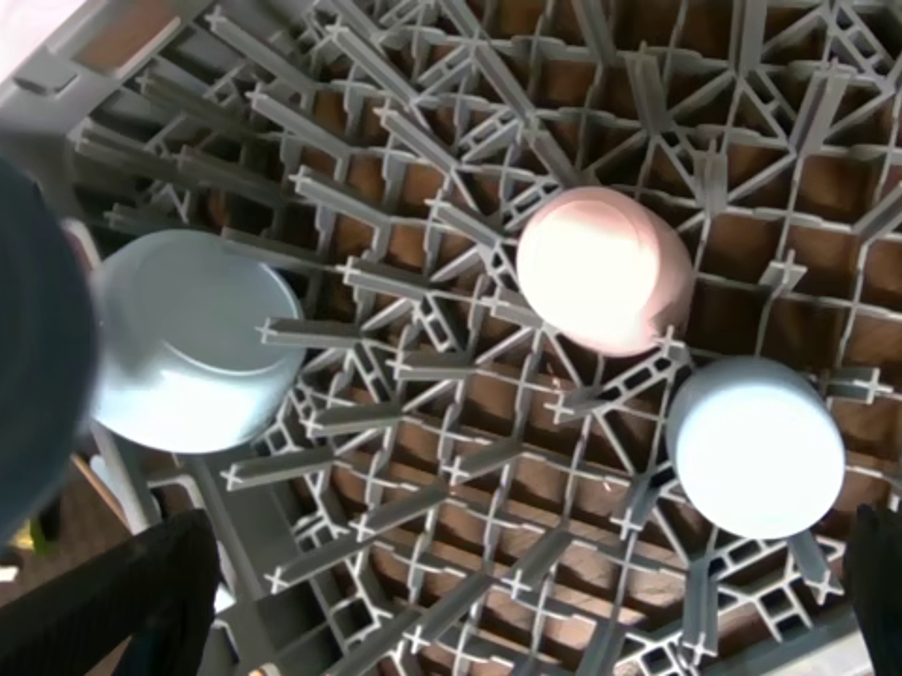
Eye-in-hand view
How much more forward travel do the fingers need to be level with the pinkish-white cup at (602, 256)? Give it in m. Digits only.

0.152

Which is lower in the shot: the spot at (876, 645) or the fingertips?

the spot at (876, 645)

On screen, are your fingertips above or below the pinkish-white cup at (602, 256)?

below

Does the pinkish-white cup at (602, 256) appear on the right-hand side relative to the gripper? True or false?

true

